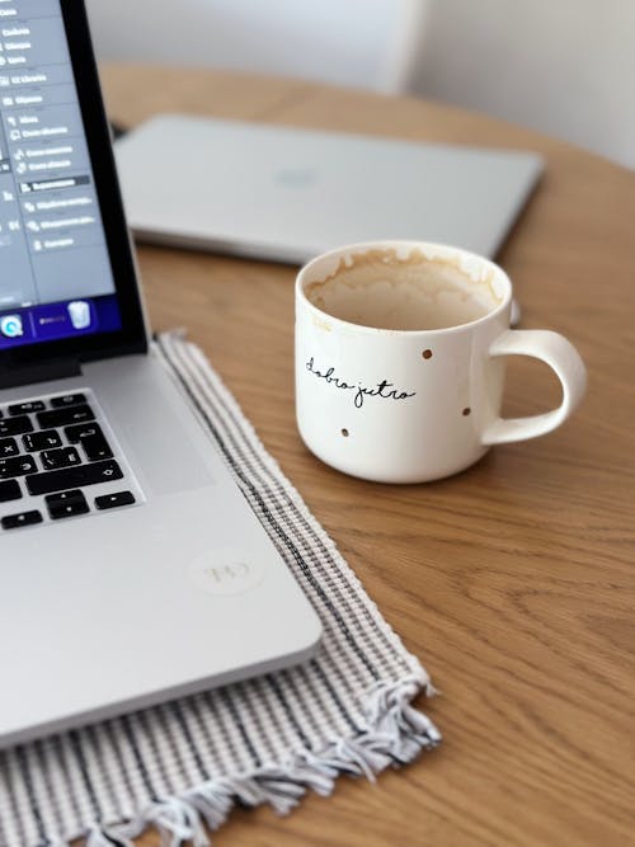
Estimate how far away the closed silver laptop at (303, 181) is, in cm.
90.2
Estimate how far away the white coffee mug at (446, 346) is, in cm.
57.0
